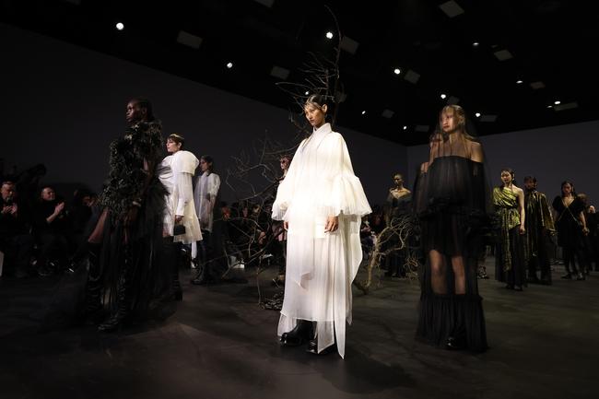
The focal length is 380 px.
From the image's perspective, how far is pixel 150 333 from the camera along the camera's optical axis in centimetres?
257

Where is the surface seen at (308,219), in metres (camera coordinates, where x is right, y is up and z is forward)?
(0.05, -0.12, 2.27)

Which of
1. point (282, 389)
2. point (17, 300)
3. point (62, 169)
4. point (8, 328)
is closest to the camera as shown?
point (282, 389)

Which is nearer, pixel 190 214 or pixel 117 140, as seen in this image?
pixel 117 140

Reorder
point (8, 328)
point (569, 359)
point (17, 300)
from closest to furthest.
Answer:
point (569, 359) → point (8, 328) → point (17, 300)

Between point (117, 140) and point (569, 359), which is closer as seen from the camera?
point (569, 359)

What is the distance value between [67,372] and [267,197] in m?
2.32

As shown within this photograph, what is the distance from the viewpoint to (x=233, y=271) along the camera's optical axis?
629 cm

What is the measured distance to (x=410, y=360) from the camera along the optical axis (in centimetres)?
211

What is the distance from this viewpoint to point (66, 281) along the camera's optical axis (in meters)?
2.76

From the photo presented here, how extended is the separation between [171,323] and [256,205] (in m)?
3.31

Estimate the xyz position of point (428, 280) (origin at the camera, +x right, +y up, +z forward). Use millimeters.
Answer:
(855, -536, 2502)

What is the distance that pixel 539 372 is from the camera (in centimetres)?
195

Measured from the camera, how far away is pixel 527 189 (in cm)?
573

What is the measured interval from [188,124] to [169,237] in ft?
17.7

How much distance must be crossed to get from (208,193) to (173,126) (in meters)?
3.46

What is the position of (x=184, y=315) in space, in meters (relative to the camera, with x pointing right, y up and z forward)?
(-0.95, -0.96, 3.13)

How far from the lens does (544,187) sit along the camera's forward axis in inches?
448

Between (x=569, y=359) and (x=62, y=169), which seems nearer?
(x=569, y=359)

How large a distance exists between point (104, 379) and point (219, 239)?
11.8 ft

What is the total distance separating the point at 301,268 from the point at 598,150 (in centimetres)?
1182

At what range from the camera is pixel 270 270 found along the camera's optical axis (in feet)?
22.2

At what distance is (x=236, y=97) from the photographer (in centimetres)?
885
